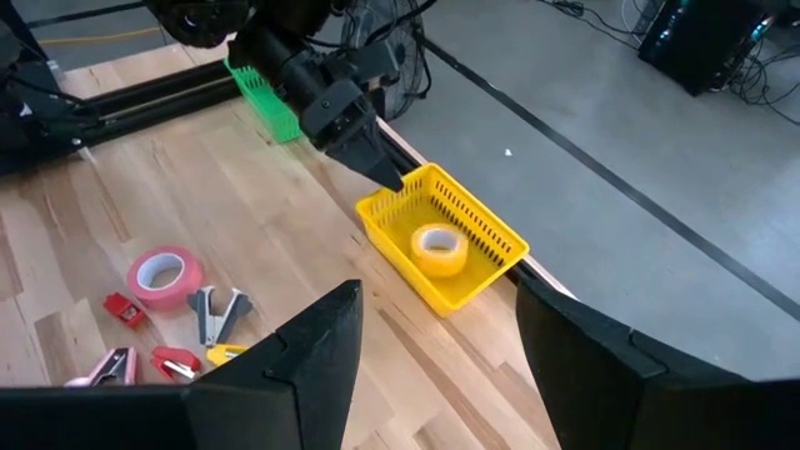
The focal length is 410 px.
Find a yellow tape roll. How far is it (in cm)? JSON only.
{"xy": [440, 244], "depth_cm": 44.7}
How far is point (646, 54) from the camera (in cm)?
251.0
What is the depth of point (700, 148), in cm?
204.8
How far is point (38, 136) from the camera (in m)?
0.476
